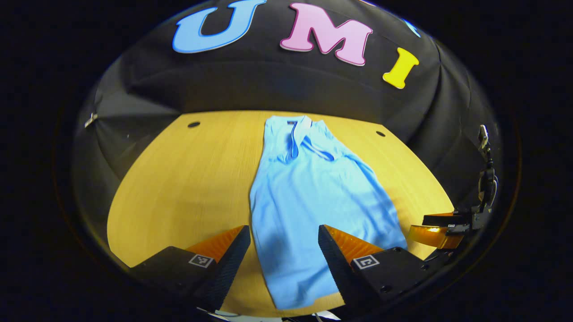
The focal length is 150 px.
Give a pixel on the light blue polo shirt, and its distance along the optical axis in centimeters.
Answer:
[309, 197], 27.3 centimeters

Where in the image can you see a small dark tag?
[292, 122]

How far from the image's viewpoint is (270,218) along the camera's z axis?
8.94 inches

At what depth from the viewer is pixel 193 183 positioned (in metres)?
0.26

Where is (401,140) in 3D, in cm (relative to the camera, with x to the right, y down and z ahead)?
(76.2, -18.4, 75.3)

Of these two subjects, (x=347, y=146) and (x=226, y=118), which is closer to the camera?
(x=347, y=146)

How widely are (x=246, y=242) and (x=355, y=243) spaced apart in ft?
0.36

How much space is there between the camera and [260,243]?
0.622 ft

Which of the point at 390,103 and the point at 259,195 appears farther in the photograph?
the point at 390,103

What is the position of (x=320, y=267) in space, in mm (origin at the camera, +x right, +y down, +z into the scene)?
(49, 183, 167)

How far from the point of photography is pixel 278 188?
27.8 centimetres

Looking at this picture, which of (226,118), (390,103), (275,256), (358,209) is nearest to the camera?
(275,256)

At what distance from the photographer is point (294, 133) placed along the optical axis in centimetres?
39.6

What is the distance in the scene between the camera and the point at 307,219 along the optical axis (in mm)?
235

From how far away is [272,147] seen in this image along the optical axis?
0.37 metres

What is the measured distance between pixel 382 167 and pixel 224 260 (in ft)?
1.52

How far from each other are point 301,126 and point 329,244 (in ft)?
1.35

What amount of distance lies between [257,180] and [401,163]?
1.629 feet

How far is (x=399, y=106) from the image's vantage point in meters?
0.57
